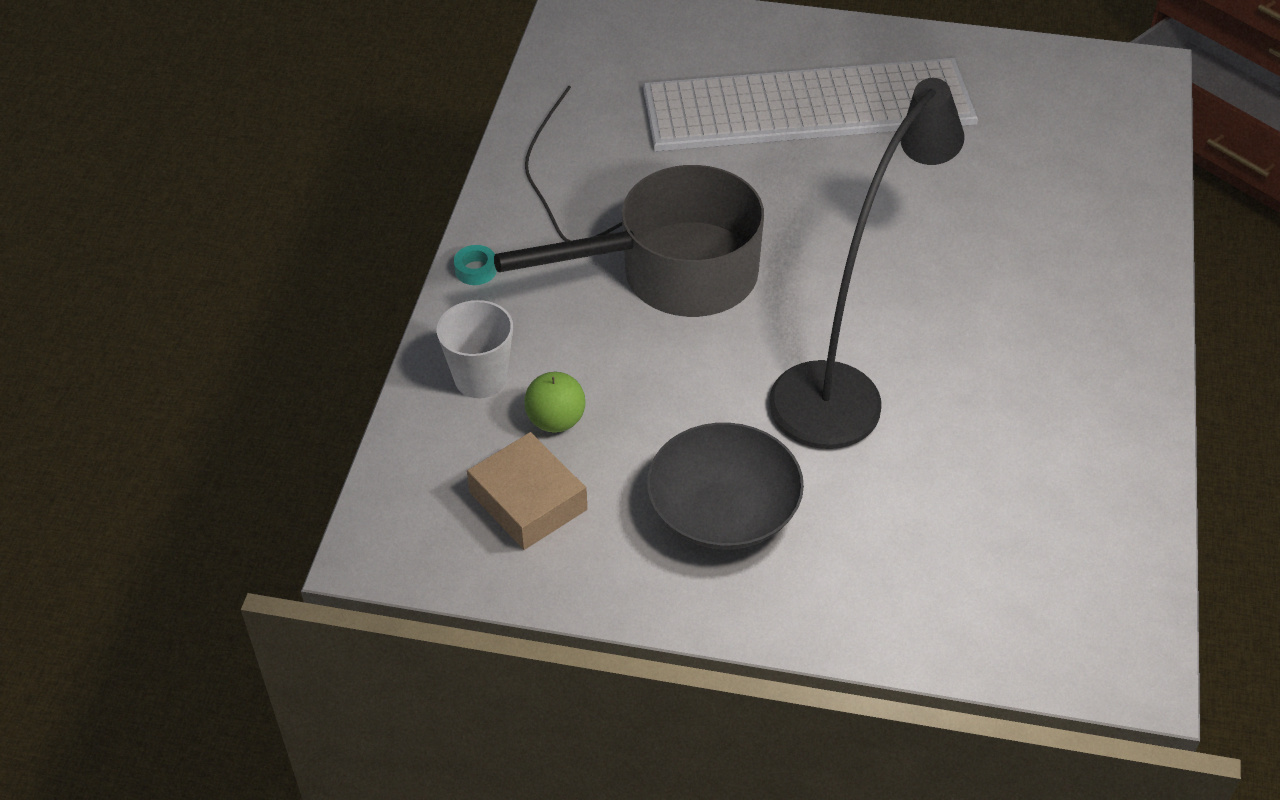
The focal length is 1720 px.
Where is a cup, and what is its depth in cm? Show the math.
Position in the image: (473, 338)
Edge pixels: (475, 300), (475, 397)
Apparent size = 397 - 300 = 97 px
True size ~ 11.1 cm
Distance = focal length * true size / apparent size = 1720 * 11.1 / 97 = 196.8 cm
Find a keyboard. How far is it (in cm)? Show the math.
Position in the image: (793, 104)
Edge pixels: (648, 117), (967, 90)
Apparent size = sqrt((967 - 648)**2 + (117 - 90)**2) = 320 px
True size ~ 43.3 cm
Distance = focal length * true size / apparent size = 1720 * 43.3 / 320 = 232.7 cm
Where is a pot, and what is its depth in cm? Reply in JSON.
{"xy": [677, 229], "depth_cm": 217.0}
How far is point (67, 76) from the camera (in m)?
3.85
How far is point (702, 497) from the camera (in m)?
1.89
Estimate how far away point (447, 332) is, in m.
1.97
